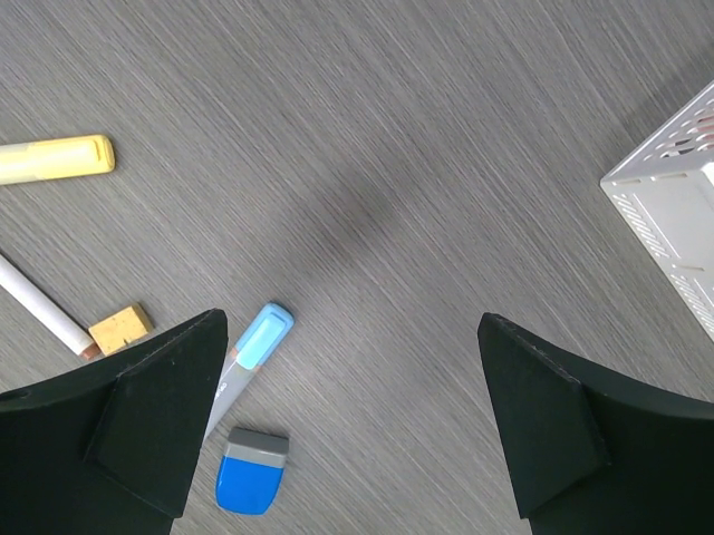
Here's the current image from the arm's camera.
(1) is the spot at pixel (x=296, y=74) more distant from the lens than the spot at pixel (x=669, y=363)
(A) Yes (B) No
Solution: (B)
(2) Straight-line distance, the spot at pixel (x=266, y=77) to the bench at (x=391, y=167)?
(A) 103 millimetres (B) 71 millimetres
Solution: (A)
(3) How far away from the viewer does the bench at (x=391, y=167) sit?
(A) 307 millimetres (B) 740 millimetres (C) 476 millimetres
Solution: (A)
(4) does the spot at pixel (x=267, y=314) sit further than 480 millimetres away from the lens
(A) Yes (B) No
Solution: (B)
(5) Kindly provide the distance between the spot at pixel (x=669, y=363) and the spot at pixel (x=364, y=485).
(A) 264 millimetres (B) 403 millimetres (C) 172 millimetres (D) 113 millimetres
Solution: (A)
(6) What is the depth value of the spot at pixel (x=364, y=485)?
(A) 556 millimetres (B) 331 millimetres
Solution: (B)
